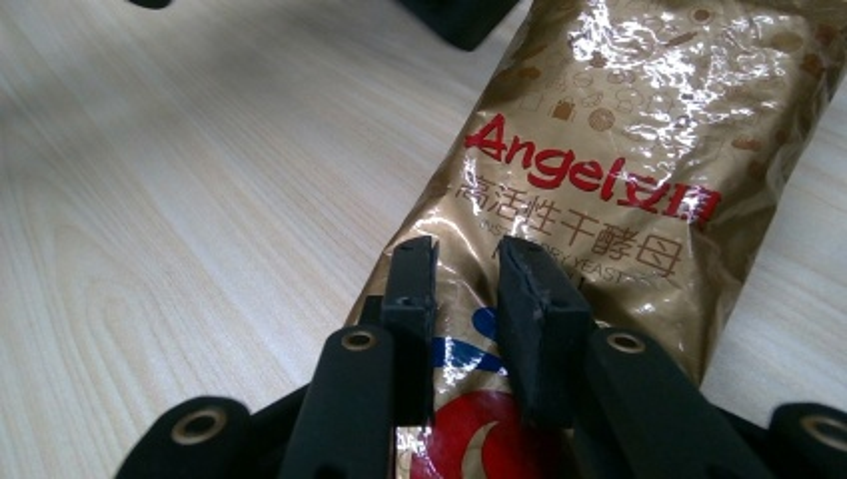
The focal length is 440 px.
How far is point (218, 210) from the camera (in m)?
0.169
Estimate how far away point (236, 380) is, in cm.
13.8
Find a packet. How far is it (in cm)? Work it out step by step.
Position in the image: (628, 146)
Endpoints: (445, 157), (737, 292)
Apparent size = sqrt((737 - 445)^2 + (292 - 157)^2) = 322 px
Real size ≈ 7.6 cm
Distance from the camera = focal length * real size / apparent size = 440 * 7.6 / 322 = 10.4 cm
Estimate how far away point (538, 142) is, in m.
0.116
